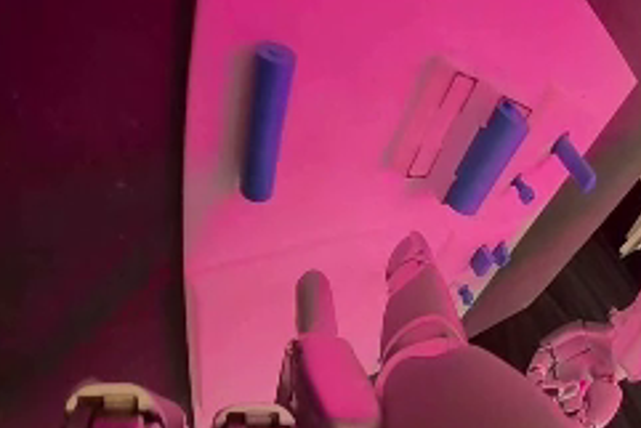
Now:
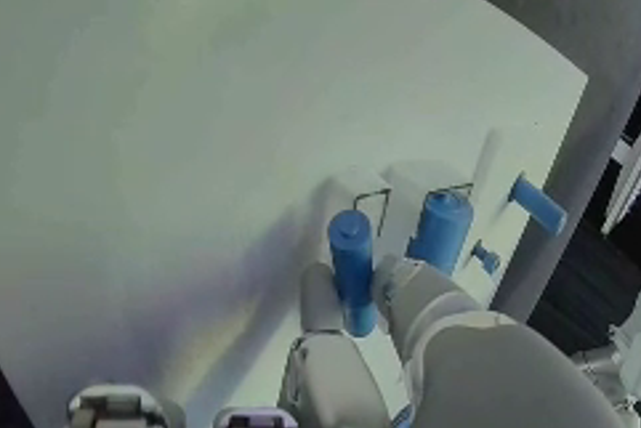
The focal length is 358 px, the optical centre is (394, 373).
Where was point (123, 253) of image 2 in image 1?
[304, 22]
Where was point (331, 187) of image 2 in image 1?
[437, 60]
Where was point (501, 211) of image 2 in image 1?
[543, 161]
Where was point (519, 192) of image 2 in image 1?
[561, 150]
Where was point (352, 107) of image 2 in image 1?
[466, 11]
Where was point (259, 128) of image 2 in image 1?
out of view
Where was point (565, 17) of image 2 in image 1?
[627, 21]
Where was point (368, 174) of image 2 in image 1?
[463, 60]
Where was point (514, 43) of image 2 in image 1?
[583, 22]
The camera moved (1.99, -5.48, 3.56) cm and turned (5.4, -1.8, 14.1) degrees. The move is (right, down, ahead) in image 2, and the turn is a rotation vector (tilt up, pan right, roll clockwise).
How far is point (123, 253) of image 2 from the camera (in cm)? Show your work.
In image 1: (304, 22)
Lens distortion: too large to triangulate
Depth: about 7.6 cm
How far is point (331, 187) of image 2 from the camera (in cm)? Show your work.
In image 1: (437, 60)
Lens distortion: too large to triangulate
Depth: about 12.2 cm
